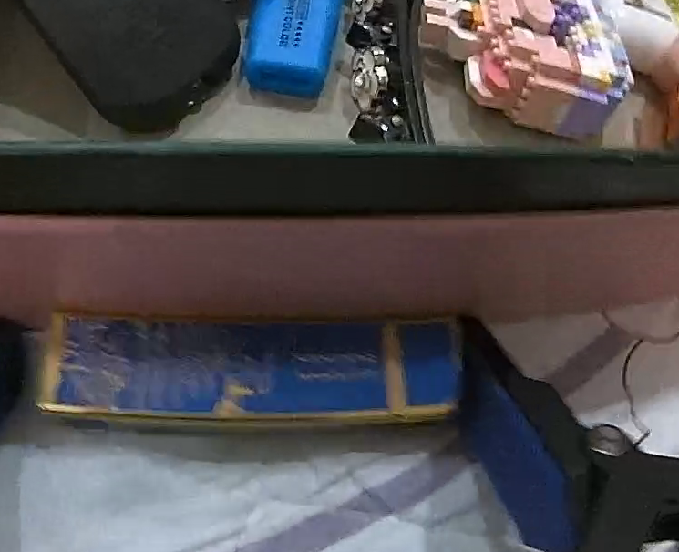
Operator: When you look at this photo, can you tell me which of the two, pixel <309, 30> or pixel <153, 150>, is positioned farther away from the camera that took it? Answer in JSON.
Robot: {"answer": "pixel <309, 30>"}
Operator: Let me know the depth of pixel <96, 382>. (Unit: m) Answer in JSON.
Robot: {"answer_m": 0.093}
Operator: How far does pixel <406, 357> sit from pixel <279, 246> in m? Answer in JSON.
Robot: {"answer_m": 0.040}
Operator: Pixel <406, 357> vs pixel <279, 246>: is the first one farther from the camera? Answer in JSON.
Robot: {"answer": true}
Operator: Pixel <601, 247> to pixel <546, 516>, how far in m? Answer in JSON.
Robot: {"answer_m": 0.046}
